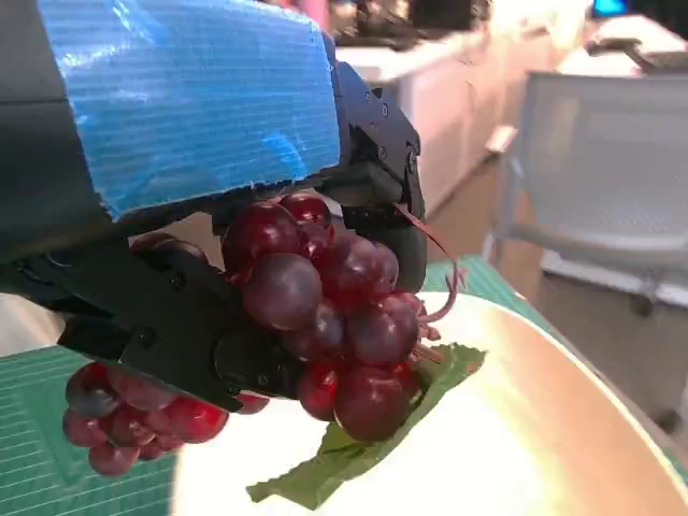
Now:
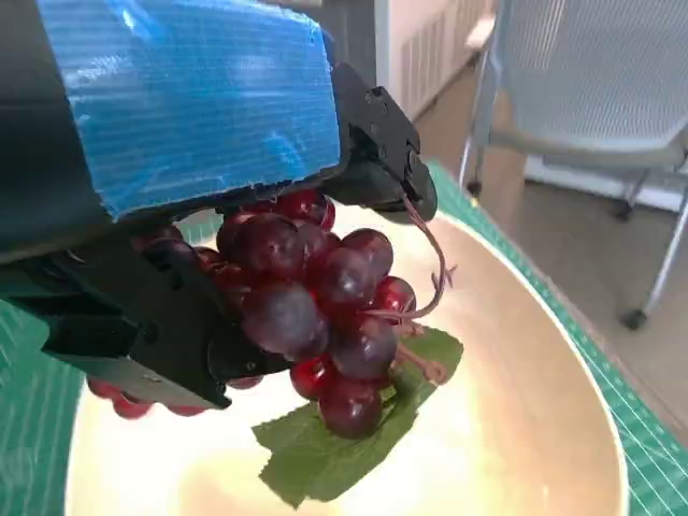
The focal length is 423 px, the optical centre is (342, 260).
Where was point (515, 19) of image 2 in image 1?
[532, 129]
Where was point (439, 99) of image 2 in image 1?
[456, 193]
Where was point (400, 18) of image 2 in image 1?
[422, 123]
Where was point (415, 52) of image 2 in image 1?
[435, 151]
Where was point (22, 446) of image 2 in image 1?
out of view
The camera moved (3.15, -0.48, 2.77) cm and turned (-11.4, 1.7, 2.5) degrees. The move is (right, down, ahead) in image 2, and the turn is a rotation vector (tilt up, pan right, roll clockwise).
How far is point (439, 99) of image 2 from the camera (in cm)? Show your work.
Same point in image 1: (456, 193)
Lens distortion: small
Without the rotation = (456, 193) rotated by (11.4, -1.7, -2.5) degrees = (443, 99)
Parallax in x = 443 − 439 = 4 px, too small to triangulate
Depth by eye ≈ 219.6 cm
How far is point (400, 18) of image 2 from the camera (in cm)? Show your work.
Same point in image 1: (422, 123)
Lens distortion: small
Without the rotation = (422, 123) rotated by (11.4, -1.7, -2.5) degrees = (407, 20)
Parallax in x = 407 − 400 = 7 px, too small to triangulate
Depth by eye ≈ 160.8 cm
